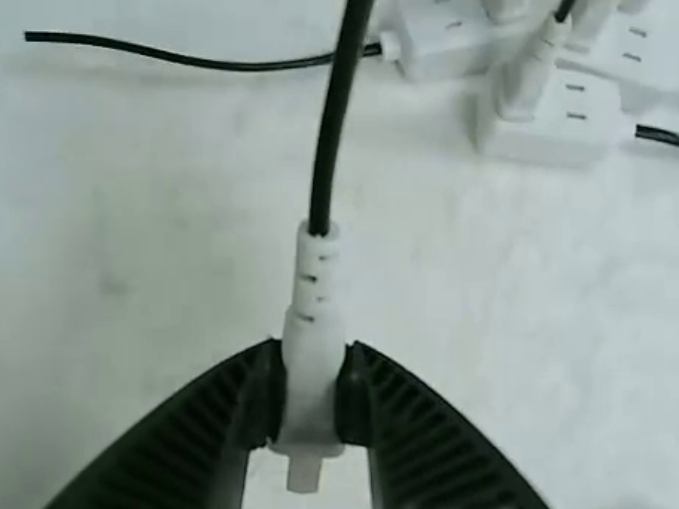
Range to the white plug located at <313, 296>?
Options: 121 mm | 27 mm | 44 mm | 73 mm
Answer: 121 mm
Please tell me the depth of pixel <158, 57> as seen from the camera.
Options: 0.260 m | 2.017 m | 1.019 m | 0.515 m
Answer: 0.260 m
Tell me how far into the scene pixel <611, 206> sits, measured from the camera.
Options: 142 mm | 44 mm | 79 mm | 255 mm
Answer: 255 mm
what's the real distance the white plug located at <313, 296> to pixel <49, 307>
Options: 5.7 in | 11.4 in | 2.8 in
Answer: 5.7 in
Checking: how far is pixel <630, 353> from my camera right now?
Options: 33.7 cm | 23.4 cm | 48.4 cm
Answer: 23.4 cm
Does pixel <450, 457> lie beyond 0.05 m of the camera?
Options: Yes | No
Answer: Yes
